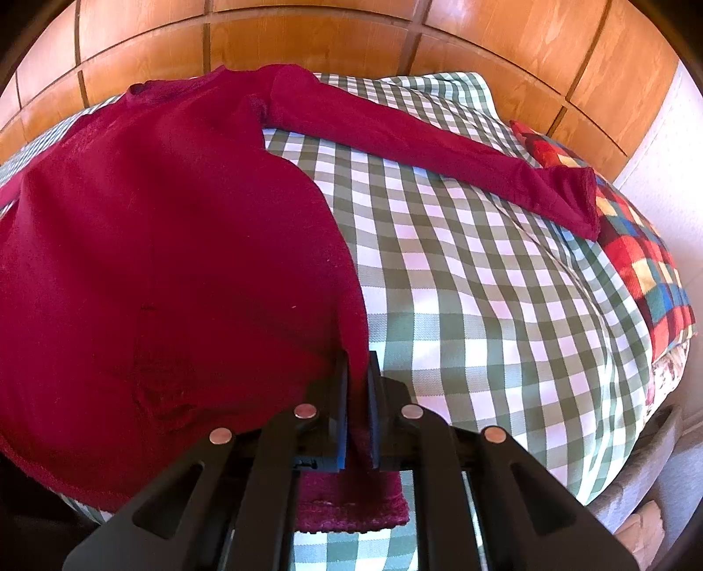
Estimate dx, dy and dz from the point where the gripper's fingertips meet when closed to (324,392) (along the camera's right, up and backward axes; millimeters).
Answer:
(-11, 3, 40)

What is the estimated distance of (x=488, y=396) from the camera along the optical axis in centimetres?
11.8

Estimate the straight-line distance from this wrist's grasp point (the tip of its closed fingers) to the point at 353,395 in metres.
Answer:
0.026

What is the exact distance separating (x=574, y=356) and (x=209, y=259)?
9.34 inches

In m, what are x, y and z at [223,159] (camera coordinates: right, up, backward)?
(-0.089, 0.093, -0.155)

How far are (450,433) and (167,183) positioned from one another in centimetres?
21.3

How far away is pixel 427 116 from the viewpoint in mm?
311

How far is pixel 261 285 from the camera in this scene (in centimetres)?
13.5

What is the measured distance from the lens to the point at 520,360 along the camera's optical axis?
13.1 centimetres

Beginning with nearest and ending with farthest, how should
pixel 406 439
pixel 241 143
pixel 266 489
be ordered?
pixel 266 489
pixel 406 439
pixel 241 143

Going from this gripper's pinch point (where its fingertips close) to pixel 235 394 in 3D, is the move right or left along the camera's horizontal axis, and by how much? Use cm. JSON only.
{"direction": "left", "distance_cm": 5.5}

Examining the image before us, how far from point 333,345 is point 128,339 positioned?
11.2 centimetres

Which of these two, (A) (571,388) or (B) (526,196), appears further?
(B) (526,196)

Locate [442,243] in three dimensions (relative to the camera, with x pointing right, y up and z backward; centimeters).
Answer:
(5.9, 3.3, -16.9)

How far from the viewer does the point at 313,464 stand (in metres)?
0.064

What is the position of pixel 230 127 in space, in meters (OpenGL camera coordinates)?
(-0.106, 0.145, -0.184)

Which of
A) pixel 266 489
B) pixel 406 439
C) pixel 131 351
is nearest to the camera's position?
pixel 266 489

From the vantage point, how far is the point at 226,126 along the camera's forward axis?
18.3 cm

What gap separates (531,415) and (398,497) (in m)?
0.089

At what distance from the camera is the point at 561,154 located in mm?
274

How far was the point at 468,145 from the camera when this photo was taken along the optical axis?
0.233 m

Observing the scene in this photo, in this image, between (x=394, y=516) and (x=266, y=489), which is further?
(x=394, y=516)

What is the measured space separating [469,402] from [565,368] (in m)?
0.084

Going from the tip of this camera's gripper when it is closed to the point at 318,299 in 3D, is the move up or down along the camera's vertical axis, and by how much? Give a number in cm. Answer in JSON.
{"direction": "up", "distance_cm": 3.4}

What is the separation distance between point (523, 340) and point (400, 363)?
85 millimetres

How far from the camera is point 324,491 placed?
9.0cm

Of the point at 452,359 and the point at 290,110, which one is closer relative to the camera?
the point at 452,359
